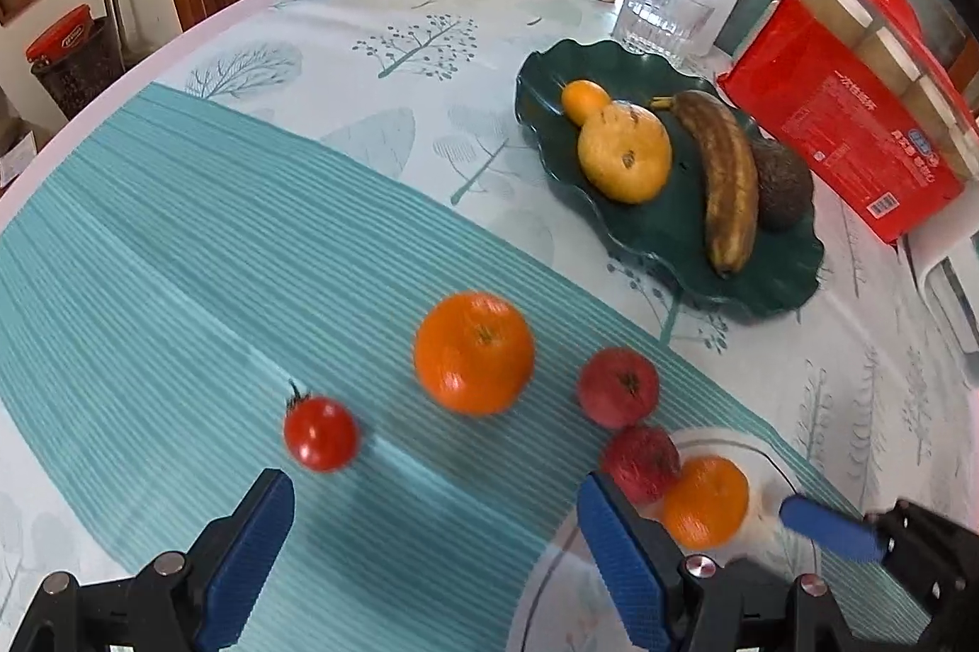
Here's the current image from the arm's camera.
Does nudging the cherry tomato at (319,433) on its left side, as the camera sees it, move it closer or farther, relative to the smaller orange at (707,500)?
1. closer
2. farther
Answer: 1
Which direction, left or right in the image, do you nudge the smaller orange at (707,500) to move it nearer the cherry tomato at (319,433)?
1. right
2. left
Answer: 2
